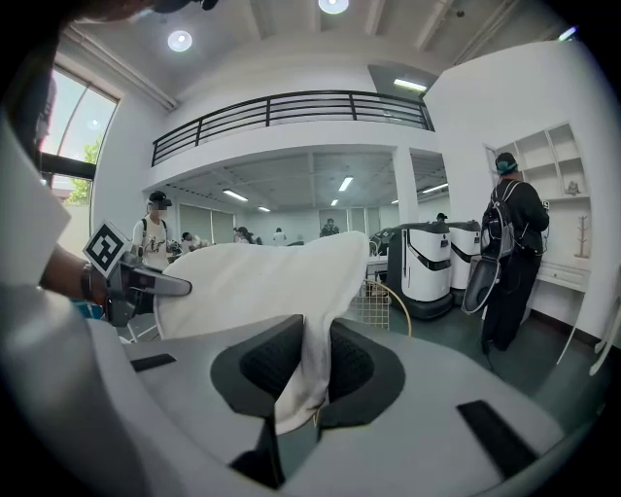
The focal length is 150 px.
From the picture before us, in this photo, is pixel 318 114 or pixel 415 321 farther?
pixel 318 114

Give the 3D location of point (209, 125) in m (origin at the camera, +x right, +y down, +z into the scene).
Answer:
(-1.995, -2.395, 2.019)

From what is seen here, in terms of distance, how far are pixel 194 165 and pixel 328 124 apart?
2.373 meters

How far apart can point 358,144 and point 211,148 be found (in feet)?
7.895

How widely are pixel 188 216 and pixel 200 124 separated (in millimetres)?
2849

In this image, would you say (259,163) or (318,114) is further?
(259,163)

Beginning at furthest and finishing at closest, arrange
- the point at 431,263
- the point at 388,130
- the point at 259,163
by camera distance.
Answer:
the point at 259,163, the point at 388,130, the point at 431,263

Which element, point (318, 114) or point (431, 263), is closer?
point (431, 263)

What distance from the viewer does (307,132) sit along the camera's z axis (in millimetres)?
1822

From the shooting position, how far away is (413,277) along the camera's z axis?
1391 mm

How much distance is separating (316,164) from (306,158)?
1.186ft

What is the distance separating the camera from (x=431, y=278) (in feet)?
4.155

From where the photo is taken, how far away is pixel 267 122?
6.495 feet

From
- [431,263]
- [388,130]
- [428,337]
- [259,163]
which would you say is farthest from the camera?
[259,163]

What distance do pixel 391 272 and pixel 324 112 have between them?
107.37 inches

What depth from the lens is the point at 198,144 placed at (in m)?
2.089

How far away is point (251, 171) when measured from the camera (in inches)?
118.42

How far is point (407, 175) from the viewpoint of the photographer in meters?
1.846

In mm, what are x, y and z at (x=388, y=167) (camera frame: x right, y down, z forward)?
(1834, -1893, 2953)

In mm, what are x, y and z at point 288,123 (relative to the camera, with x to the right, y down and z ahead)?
(-380, -2117, 2008)

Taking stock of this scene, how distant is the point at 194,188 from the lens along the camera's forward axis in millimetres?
3395

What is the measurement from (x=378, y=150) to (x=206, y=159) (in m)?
2.872

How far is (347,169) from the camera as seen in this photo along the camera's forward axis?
3.231 m
